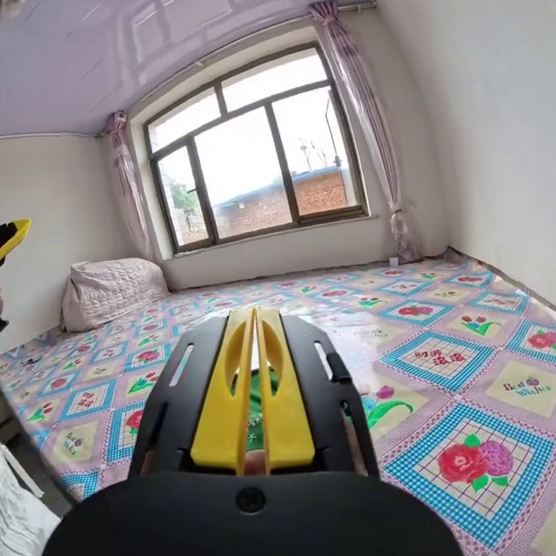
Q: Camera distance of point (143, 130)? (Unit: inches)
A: 111.2 inches
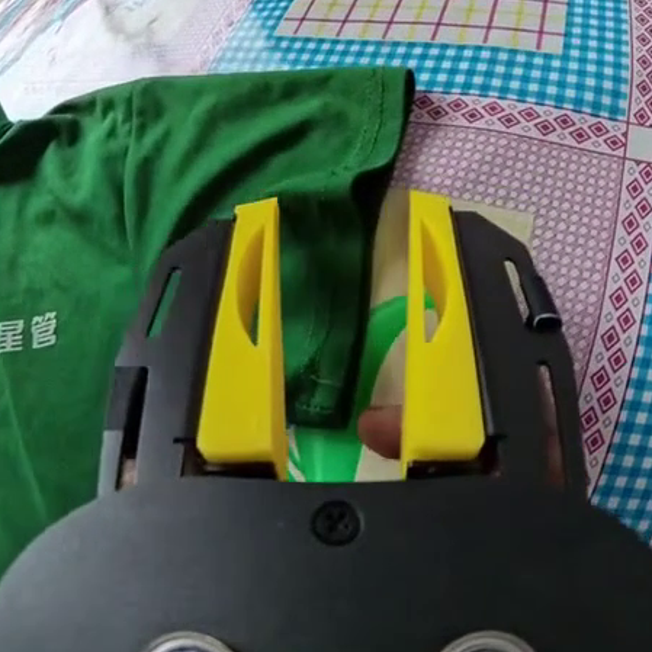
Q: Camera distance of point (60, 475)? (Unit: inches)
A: 9.8 inches
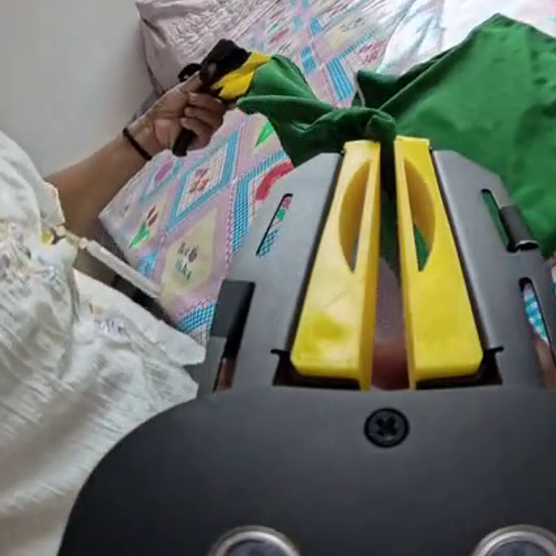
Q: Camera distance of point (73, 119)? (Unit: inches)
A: 89.0 inches
